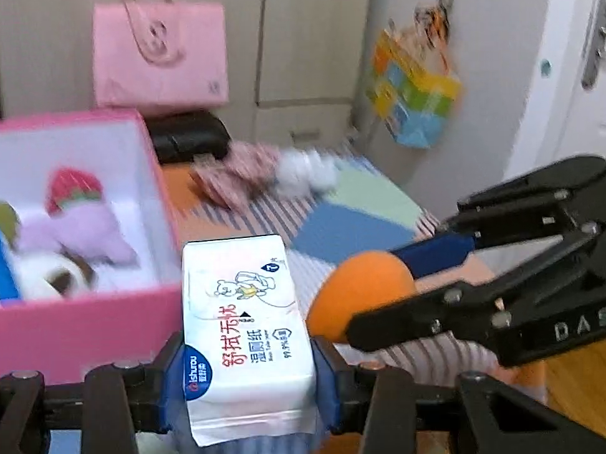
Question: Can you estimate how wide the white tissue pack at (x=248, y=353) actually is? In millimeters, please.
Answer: 40 mm

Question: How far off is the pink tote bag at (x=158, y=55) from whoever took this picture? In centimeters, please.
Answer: 101.1 cm

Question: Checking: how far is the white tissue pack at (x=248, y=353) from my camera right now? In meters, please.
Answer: 0.146 m

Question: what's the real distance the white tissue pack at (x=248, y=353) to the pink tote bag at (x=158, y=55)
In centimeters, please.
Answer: 99.9 cm

